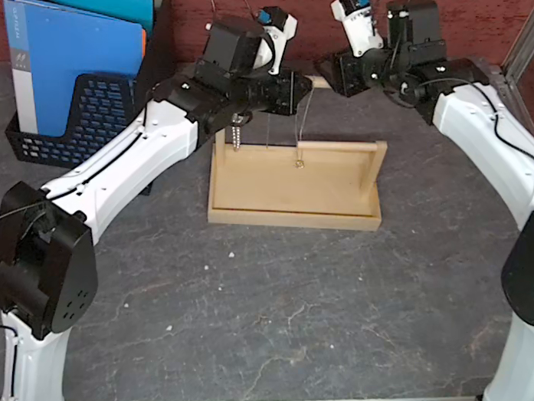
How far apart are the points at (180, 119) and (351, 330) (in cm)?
48.9
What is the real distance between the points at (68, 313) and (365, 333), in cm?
53.0
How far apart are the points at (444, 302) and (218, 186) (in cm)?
42.9
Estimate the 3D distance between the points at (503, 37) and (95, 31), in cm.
88.5
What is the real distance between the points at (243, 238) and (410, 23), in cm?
47.5
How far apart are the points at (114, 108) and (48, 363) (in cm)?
41.2
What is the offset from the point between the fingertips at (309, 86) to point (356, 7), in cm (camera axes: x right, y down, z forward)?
5.6, -10.7, -6.4
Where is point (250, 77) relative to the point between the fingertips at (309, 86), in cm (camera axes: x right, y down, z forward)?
-9.5, -0.6, -11.1
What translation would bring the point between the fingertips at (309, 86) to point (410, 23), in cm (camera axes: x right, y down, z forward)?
10.3, -7.0, -15.0
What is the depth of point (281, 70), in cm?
75.2
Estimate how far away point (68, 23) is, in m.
0.890
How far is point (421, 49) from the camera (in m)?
0.697
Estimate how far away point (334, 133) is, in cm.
112.7
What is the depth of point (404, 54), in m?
0.700
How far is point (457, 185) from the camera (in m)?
1.041
